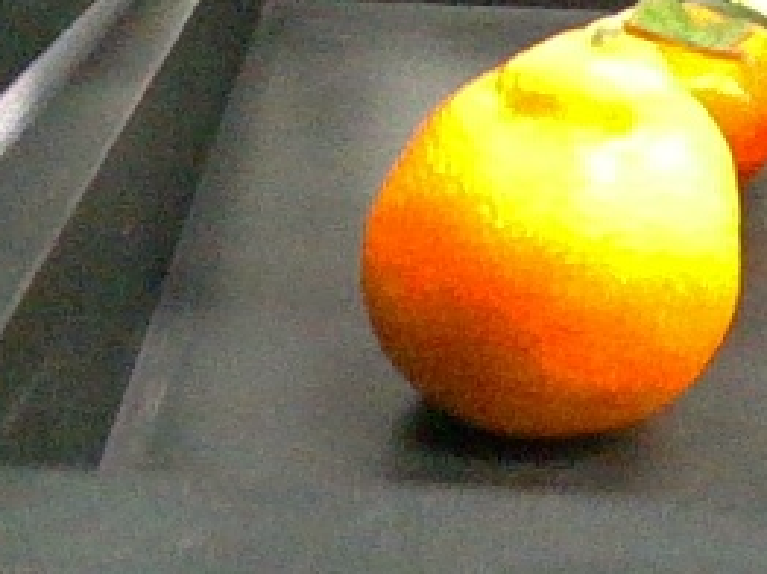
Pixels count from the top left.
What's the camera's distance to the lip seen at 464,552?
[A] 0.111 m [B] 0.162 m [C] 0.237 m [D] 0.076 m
B
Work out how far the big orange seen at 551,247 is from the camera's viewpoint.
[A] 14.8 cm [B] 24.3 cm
B
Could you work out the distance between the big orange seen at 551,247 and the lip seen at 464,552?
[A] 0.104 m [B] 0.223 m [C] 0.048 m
A
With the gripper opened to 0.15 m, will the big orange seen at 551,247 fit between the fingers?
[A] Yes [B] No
A
